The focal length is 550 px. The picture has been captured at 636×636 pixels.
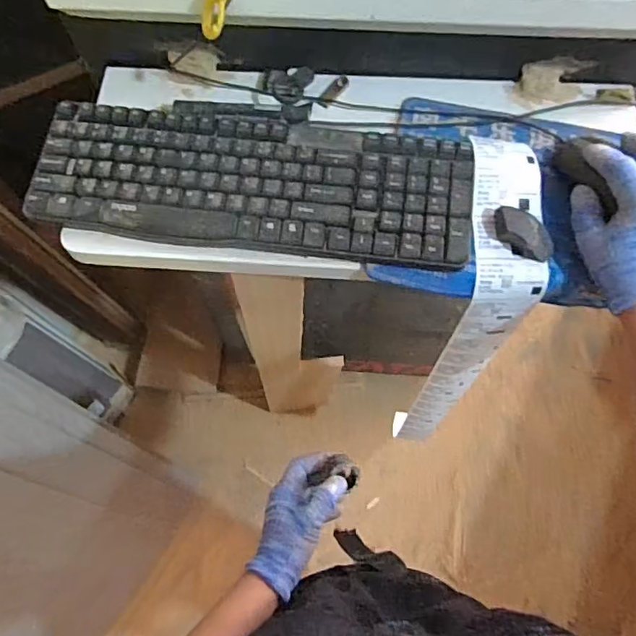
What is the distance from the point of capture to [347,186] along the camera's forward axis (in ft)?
1.61

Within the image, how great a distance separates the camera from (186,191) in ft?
1.62

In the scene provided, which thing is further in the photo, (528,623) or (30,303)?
(30,303)

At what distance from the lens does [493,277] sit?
49.5cm

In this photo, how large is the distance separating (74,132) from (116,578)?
1.30m

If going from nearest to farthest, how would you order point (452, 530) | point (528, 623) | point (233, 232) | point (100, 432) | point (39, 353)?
point (528, 623) → point (233, 232) → point (100, 432) → point (39, 353) → point (452, 530)

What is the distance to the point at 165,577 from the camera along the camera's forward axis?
1.49 meters

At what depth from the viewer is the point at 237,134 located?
0.51 meters

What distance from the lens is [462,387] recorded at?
2.474 feet

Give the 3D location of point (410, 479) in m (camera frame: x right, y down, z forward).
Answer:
(0.258, 0.452, 1.538)

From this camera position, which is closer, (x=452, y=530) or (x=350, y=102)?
(x=350, y=102)

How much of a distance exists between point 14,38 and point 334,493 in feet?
4.86

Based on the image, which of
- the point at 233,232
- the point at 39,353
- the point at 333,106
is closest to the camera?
the point at 233,232

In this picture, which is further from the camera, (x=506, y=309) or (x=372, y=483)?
(x=372, y=483)

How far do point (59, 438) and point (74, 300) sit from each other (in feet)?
2.19

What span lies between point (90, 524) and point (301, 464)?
0.84 metres

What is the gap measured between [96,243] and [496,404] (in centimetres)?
131.6

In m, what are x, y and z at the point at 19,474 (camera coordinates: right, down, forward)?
(-0.551, 0.289, 1.016)

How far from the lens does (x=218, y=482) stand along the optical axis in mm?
1589

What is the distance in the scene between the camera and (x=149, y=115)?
52.3 centimetres

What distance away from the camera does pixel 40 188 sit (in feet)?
1.63

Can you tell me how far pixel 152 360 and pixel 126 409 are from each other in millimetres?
178

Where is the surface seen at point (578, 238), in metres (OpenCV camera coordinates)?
(0.228, -0.070, 0.481)
